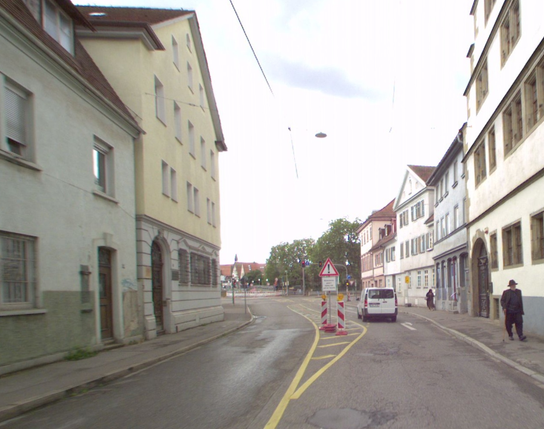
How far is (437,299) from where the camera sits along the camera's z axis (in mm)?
28097

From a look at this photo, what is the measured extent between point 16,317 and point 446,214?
22869 mm

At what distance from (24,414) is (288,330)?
42.6ft

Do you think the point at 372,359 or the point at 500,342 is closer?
the point at 372,359

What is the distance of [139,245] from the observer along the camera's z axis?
647 inches

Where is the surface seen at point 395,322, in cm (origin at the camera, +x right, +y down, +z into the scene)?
(646, 553, 2077)

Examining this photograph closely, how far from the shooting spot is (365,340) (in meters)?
13.0

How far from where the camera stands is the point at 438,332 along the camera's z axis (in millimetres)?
14580

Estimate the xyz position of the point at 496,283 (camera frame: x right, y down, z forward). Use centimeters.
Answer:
(876, 253, 1475)

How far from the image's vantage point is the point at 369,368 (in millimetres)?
7985

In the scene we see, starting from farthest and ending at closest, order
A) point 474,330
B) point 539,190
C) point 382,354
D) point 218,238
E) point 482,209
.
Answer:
point 218,238, point 482,209, point 474,330, point 539,190, point 382,354

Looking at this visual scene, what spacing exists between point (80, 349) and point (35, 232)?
3120mm

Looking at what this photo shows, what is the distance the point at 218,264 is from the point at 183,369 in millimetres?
17970

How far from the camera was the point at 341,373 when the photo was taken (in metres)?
7.63

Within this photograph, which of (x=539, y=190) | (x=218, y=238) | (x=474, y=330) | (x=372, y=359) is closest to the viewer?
(x=372, y=359)

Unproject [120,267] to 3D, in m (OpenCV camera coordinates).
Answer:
(-4.51, 1.76, 14.66)

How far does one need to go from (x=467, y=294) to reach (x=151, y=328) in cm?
1583

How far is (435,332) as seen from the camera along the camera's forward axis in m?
14.7

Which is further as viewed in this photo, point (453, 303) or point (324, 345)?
point (453, 303)

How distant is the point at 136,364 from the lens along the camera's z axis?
10.3m

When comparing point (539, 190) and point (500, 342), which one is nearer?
point (500, 342)

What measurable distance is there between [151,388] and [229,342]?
700 centimetres

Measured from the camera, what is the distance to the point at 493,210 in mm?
15008
